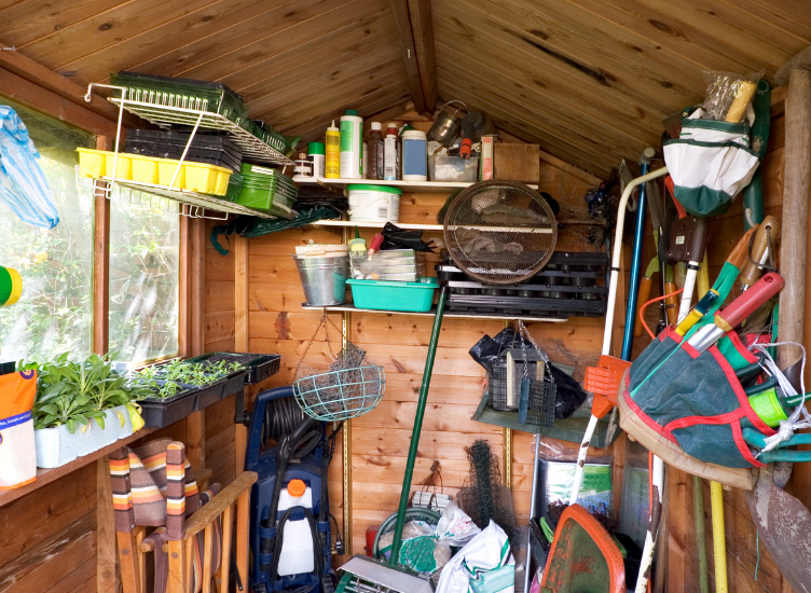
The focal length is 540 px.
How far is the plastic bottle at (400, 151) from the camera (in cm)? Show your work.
Edge pixels: (411, 124), (398, 176)
Actual size ≈ 25.0 cm
Size in pixels = √((411 - 398)² + (176 - 124)²) = 54 px
Distance = focal length × actual size / size in pixels = 540 × 25.0 / 54 = 250.0 cm
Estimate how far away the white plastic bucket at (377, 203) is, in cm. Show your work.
Edge pixels: (348, 203), (399, 203)
Actual size ≈ 23.3 cm
Size in pixels = 399 - 348 = 51 px
Distance = focal length × actual size / size in pixels = 540 × 23.3 / 51 = 246.7 cm
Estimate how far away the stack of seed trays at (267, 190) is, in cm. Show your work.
Edge pixels: (242, 185), (297, 196)
Actual size ≈ 20.6 cm
Size in pixels = √((297 - 242)² + (196 - 185)²) = 56 px
Distance = focal length × actual size / size in pixels = 540 × 20.6 / 56 = 198.6 cm
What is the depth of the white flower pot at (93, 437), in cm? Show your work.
Edge pixels: (35, 451), (131, 423)
Actual size ≈ 23.4 cm
Size in pixels = √((131 - 35)² + (451 - 423)²) = 100 px
Distance = focal length × actual size / size in pixels = 540 × 23.4 / 100 = 126.4 cm
